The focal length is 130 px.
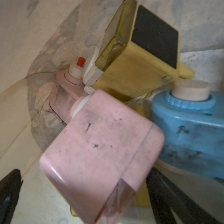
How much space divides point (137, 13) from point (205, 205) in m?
0.174

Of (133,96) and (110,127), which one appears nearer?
(110,127)

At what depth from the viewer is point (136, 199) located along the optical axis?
0.123 metres

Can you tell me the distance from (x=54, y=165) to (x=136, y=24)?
0.352 feet

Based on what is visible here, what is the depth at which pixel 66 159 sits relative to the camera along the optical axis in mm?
79

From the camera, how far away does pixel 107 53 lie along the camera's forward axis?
0.102 metres

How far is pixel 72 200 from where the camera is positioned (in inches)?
2.94

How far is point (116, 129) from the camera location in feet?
0.300

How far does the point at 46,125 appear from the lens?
19.1cm

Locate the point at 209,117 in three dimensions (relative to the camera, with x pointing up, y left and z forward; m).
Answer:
(-0.003, -0.069, 0.113)

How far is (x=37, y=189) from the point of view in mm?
148

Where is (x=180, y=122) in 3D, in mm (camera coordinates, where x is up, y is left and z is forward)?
(-8, -53, 118)

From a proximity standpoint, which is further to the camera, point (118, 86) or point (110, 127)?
point (118, 86)

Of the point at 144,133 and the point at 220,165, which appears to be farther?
the point at 220,165

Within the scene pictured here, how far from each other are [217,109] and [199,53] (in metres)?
0.060

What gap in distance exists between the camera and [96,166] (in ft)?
0.267
